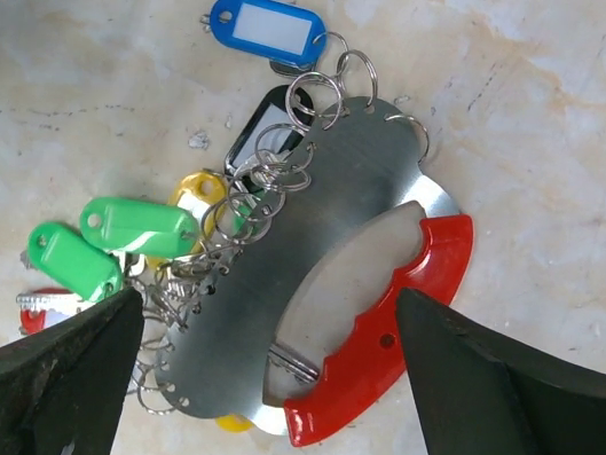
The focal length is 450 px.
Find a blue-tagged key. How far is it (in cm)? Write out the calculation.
Position in the image: (252, 24)
Opposite edges: (211, 14), (324, 44)
Size in the image = sqrt((324 - 211)^2 + (44 - 14)^2) = 117 px
Real size ≈ 4.8 cm
Distance from the camera = focal length * real size / size in the image = 450 * 4.8 / 117 = 18.5 cm
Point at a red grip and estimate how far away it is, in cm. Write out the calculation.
Position in the image: (356, 375)
Opposite edges: (299, 446), (470, 219)
Size in the image = sqrt((470 - 299)^2 + (446 - 219)^2) = 284 px
Real size ≈ 11.6 cm
Distance from the camera = focal length * real size / size in the image = 450 * 11.6 / 284 = 18.4 cm
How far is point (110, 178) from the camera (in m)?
0.196
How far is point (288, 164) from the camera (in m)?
0.180
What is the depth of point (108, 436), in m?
0.117
